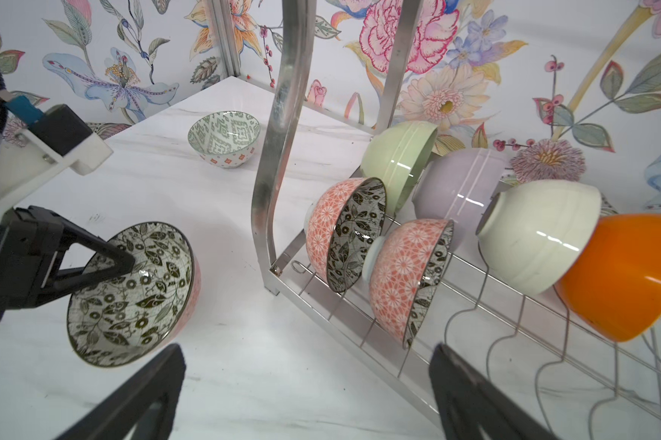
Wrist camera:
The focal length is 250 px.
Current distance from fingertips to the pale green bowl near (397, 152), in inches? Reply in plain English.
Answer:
The gap from the gripper tips to the pale green bowl near (397, 152) is around 9.3in.
